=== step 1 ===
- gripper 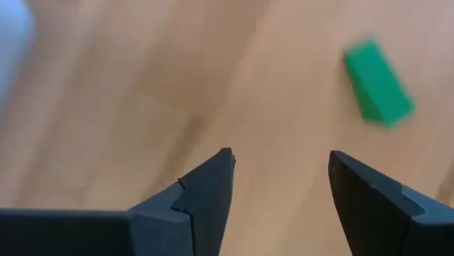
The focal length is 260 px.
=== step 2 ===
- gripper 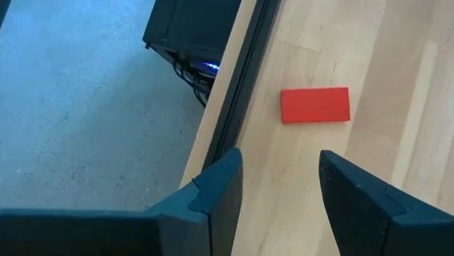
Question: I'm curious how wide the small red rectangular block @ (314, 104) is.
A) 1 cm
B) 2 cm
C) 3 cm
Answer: C)

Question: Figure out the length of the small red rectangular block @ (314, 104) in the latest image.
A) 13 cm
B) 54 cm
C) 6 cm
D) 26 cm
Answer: C)

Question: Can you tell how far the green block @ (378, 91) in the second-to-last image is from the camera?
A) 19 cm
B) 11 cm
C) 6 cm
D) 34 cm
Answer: A)

